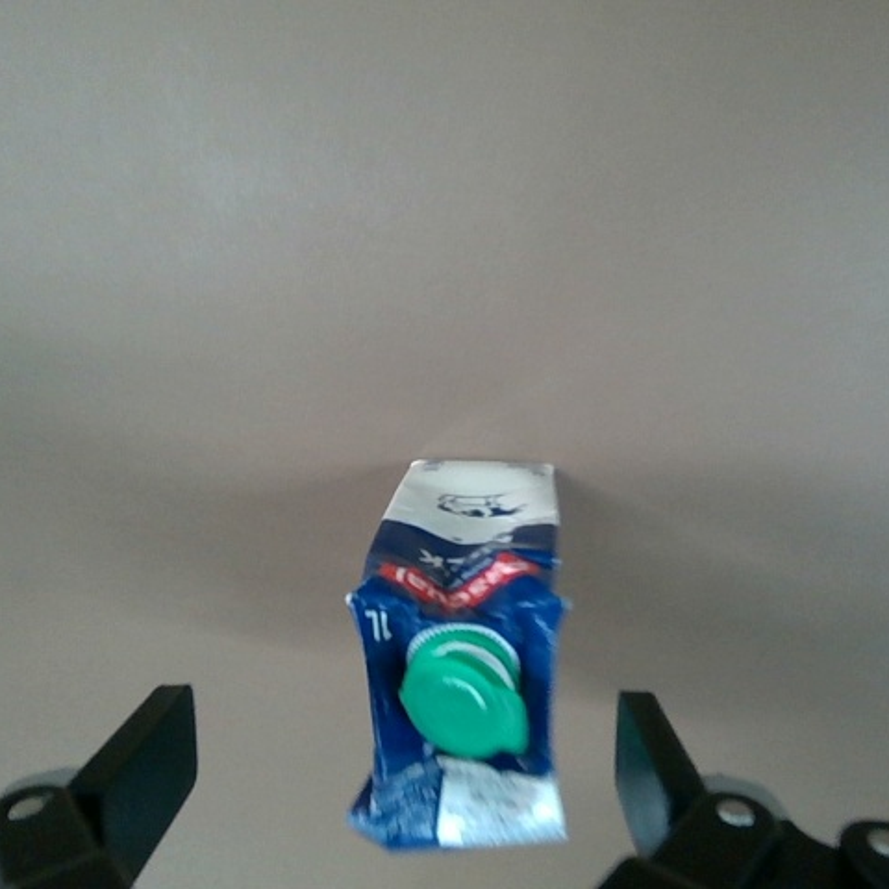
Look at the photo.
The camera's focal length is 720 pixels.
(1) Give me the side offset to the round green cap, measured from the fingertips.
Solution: right by 1.1 centimetres
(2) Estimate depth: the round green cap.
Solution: 18.5 centimetres
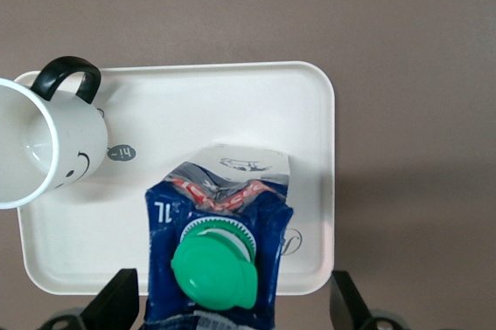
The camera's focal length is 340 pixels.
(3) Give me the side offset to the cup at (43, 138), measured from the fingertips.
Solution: left by 19.3 centimetres
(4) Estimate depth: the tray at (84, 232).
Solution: 34.0 centimetres
